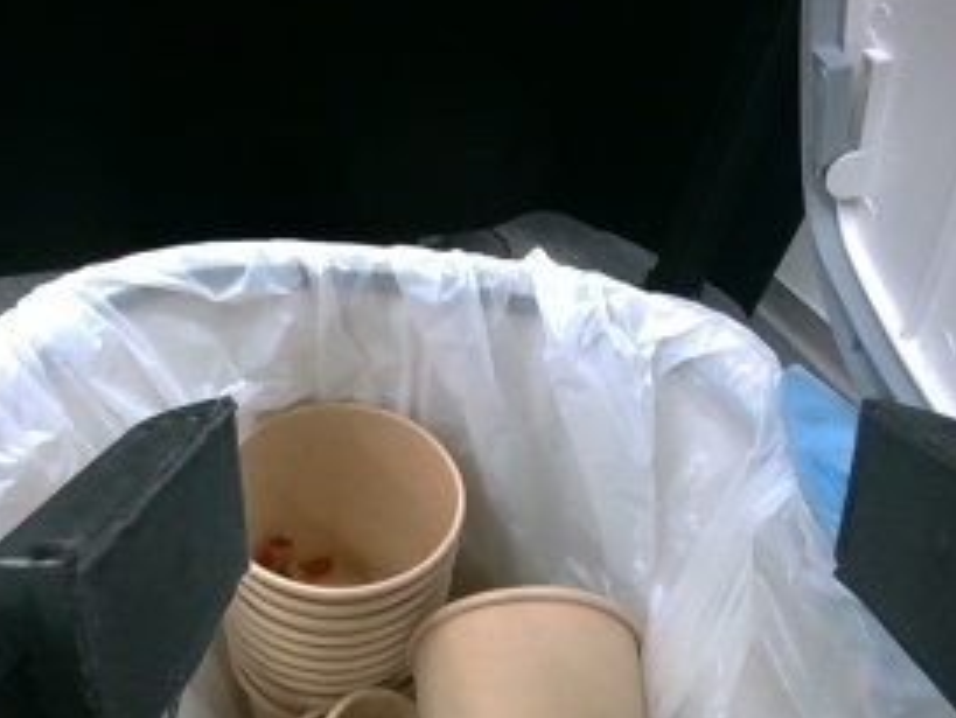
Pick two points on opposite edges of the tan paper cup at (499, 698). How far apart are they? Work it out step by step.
Actual span ≈ 6.2 cm
Endpoints: (418, 698), (642, 698)
Span in the image = 642 - 418 = 224 px
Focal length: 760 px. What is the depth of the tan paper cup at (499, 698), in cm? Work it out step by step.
Distance = focal length · actual span / span in the image = 760 · 6.2 / 224 = 21.0 cm
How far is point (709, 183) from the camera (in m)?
1.492
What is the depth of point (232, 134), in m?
1.291
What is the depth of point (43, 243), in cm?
128.4
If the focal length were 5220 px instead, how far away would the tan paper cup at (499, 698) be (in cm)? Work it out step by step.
Distance = focal length · actual span / span in the image = 5220 · 6.2 / 224 = 144.5 cm
